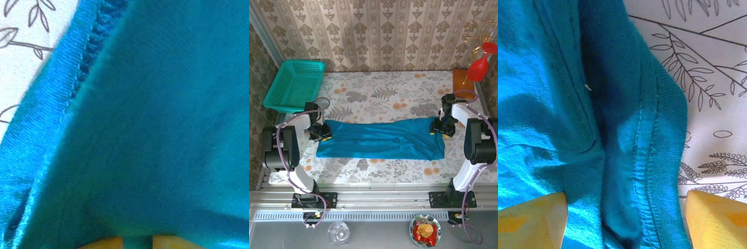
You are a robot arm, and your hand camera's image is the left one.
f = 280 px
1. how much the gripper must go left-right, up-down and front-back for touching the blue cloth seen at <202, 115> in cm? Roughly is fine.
right: 2 cm, up: 4 cm and forward: 1 cm
